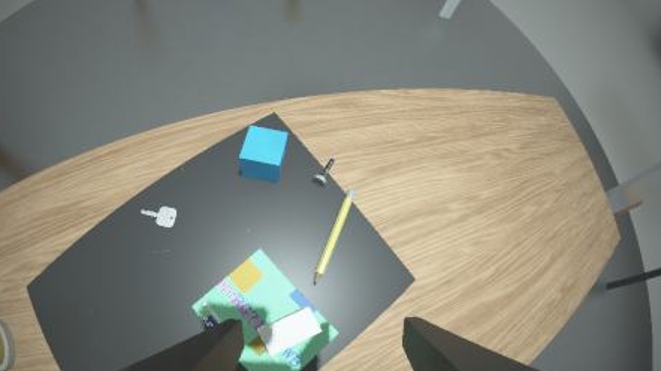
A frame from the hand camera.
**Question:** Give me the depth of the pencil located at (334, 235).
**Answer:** 364 mm

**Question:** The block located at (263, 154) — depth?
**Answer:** 338 mm

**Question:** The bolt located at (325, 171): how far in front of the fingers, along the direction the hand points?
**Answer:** 265 mm

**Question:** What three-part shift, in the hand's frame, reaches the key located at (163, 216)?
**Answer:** Left: 216 mm; up: 52 mm; forward: 205 mm

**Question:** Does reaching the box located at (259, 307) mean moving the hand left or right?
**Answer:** Left

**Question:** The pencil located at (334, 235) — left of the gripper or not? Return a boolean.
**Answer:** False

